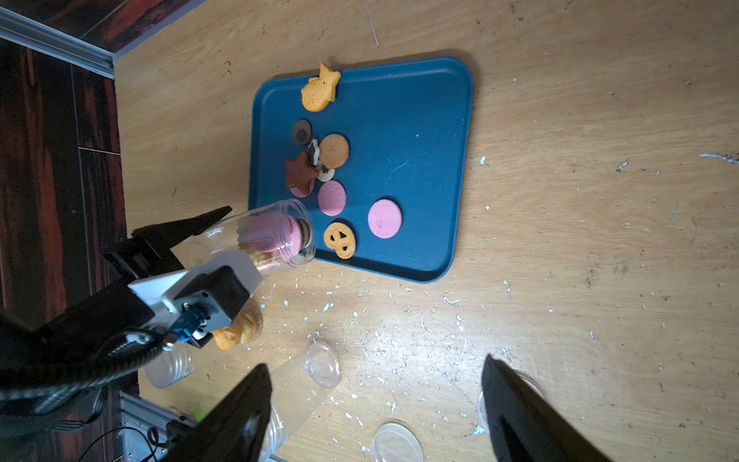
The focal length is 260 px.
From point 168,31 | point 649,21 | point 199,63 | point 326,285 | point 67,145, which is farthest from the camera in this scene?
point 67,145

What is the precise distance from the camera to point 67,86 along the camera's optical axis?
0.563m

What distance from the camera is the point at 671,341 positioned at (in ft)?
0.685

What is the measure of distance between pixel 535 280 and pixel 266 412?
0.247 metres

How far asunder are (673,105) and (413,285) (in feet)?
0.854

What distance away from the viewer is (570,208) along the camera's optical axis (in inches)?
9.15

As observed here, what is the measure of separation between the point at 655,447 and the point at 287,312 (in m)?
0.407

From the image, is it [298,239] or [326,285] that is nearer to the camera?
[298,239]

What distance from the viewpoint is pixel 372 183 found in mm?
311

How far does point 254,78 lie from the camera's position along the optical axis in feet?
1.277

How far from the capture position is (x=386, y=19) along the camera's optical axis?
296 millimetres

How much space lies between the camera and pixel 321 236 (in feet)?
1.140

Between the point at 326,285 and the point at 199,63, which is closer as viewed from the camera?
the point at 326,285

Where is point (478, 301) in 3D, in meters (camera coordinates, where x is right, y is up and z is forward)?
(0.109, -0.071, 0.270)

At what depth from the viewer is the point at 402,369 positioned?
1.020ft

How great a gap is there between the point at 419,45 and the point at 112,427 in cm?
97.1

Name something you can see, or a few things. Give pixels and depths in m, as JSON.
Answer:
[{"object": "tray", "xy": [419, 140], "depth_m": 0.285}]

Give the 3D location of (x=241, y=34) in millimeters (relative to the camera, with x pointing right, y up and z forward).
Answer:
(-205, 280, 398)
